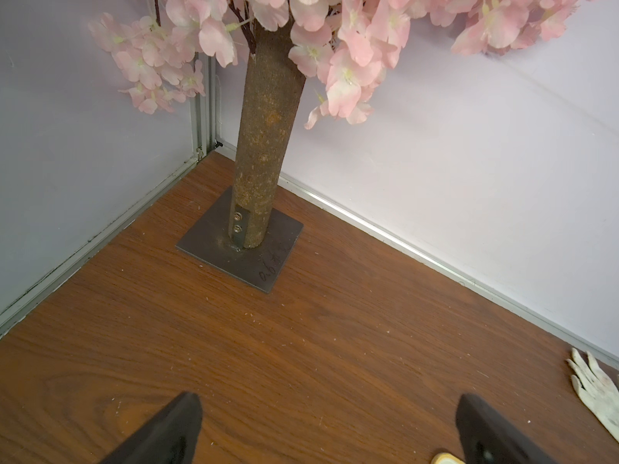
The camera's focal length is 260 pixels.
Is the fingertip distance to the tree trunk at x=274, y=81 shorter than 100 mm? Return a boolean.
=> false
Is the fingertip distance to the metal base plate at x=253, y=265 shorter than 140 mm? Return a boolean.
=> false
